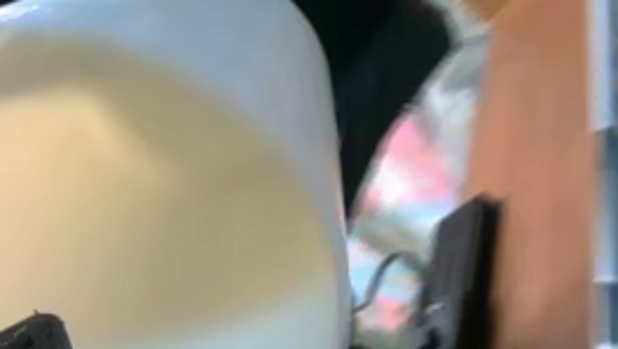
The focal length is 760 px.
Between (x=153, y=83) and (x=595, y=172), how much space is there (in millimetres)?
492

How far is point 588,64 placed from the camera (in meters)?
0.62

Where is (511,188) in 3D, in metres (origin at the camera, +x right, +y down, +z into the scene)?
(0.171, 0.012, 0.625)

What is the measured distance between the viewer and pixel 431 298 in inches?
23.44

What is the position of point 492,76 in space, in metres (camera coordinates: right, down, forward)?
(0.198, -0.105, 0.795)

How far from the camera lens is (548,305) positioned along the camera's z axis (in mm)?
494

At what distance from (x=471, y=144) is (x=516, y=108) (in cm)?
6.2

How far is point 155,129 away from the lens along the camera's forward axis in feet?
0.31

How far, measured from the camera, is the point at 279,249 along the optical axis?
0.10 m

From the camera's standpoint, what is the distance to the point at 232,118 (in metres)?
0.09

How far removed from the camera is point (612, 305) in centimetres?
29.6

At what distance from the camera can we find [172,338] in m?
0.11

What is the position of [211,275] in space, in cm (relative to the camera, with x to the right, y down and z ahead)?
(-1.2, 1.3, 10.3)

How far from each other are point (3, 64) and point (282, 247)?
0.128 ft

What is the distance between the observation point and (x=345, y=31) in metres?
0.20

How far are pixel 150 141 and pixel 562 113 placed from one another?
57.5cm

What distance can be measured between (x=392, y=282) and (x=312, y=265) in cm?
56.6
